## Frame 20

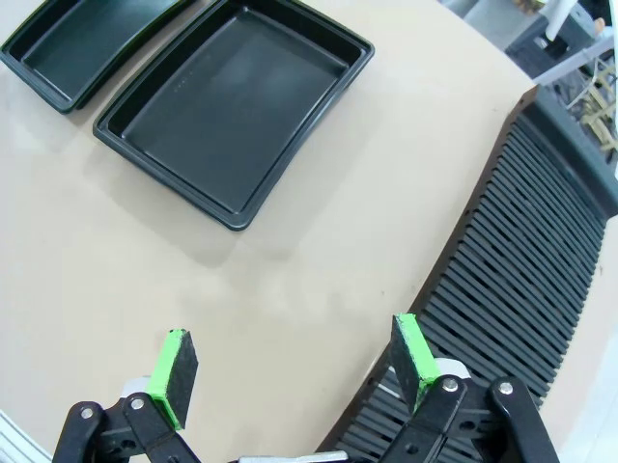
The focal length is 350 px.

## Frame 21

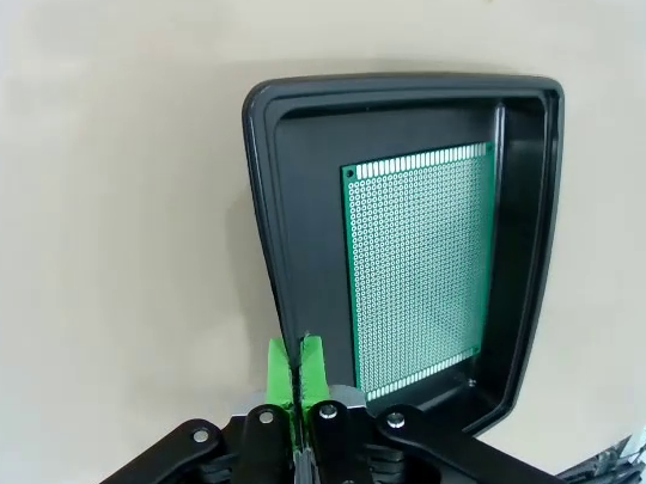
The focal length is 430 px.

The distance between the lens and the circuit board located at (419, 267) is 183 mm.
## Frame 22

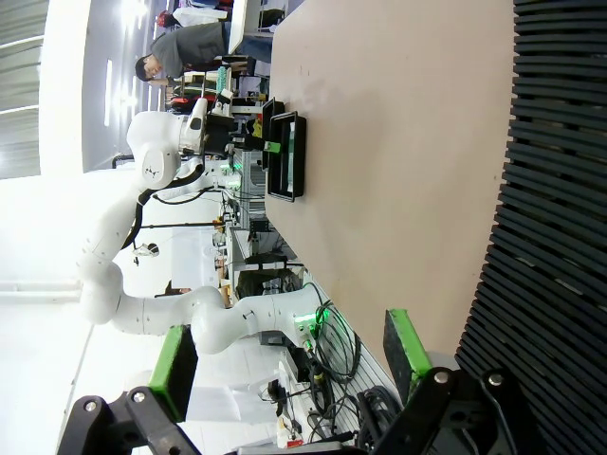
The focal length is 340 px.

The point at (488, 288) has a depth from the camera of 239 mm.
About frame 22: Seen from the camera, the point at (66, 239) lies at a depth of 3728 mm.
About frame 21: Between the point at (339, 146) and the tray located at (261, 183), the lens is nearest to the tray located at (261, 183).
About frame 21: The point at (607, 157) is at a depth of 205 mm.
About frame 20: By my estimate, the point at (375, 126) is 280 mm from the camera.
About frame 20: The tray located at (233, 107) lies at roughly 256 mm from the camera.
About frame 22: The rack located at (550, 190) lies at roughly 180 mm from the camera.
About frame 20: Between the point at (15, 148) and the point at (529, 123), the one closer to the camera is the point at (15, 148).
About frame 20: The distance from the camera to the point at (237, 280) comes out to 243 mm.
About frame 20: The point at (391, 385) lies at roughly 234 mm from the camera.
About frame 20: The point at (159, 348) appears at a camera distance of 226 mm.
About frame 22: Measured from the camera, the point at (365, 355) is 793 mm away.
